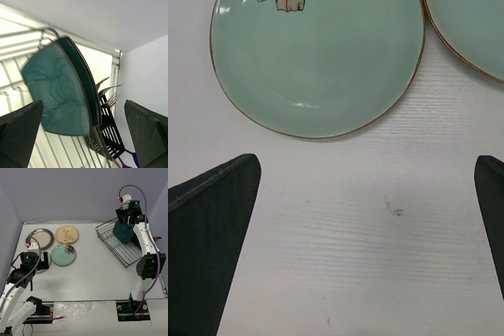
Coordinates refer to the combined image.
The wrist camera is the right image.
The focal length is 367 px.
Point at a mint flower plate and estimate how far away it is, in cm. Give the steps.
Position in the image: (317, 35)
Endpoints: (210, 34), (424, 34)
Span in pixels = 424 - 210 = 214 px
Actual span ≈ 19.8 cm
Depth = focal length * actual span / span in pixels = 367 * 19.8 / 214 = 34.0 cm
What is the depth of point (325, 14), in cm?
34.6
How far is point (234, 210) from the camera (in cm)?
12.5
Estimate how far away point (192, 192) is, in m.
0.100
